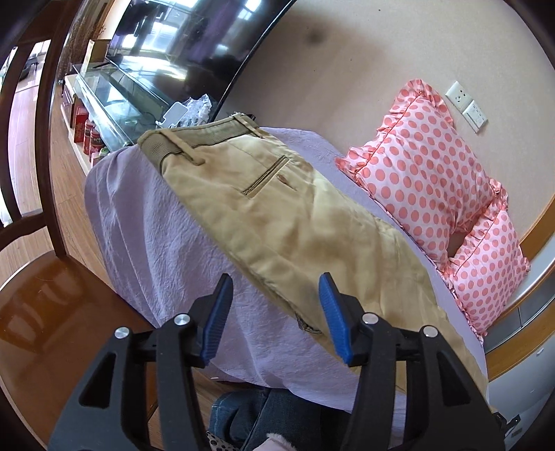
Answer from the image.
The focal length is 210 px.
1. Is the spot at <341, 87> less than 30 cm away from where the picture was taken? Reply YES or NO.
NO
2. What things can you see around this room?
I can see khaki pants, a bed with a light purple sheet, pink dotted pillows, a wooden chair, a large dark glossy screen, a glass-topped surface and white wall sockets.
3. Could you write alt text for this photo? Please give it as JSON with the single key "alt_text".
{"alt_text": "A pair of khaki pants laid out on a bed with a lilac sheet and pink polka-dot pillows, with dark gripper fingers in front"}
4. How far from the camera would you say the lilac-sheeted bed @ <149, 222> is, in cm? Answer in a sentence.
It's 17.5 cm away.
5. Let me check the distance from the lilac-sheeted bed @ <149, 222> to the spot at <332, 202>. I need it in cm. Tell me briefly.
Somewhere around 18.8 cm.
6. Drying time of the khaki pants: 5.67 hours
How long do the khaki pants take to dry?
The khaki pants take 5.67 hours to dry.
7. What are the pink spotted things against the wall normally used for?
Resting your head on in bed
